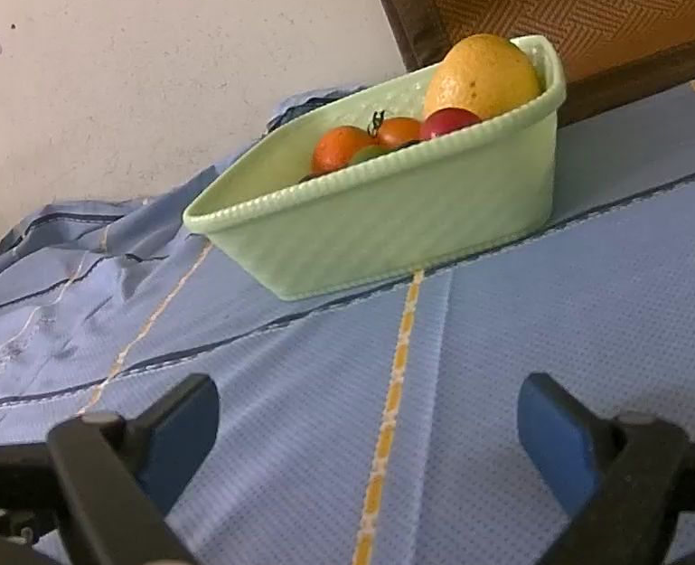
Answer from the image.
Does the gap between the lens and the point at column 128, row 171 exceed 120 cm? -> Nope
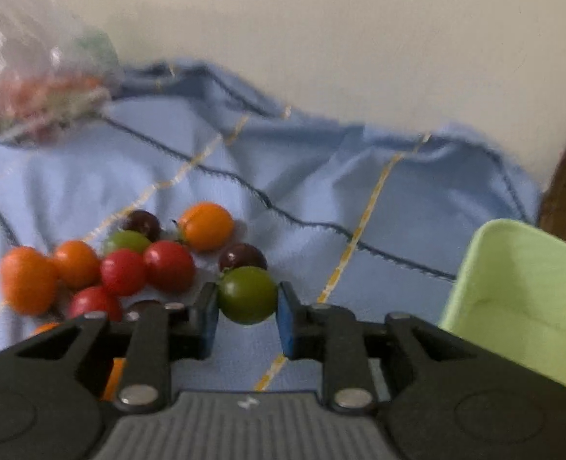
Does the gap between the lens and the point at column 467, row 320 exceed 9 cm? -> Yep
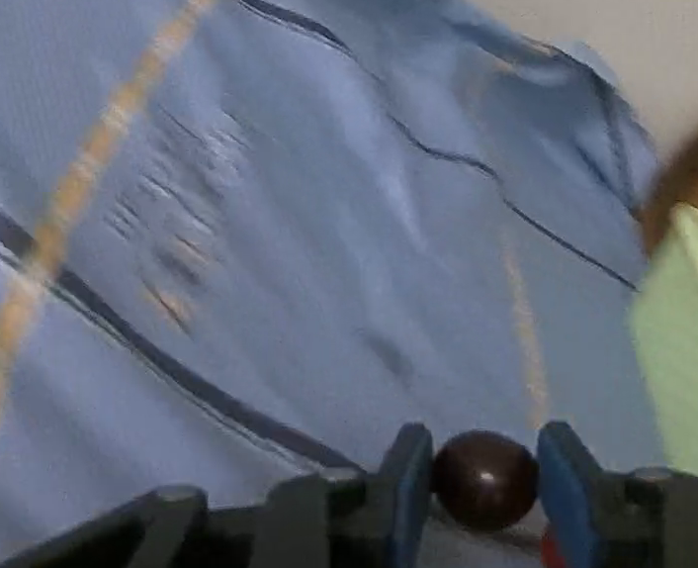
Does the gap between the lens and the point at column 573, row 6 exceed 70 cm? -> Nope
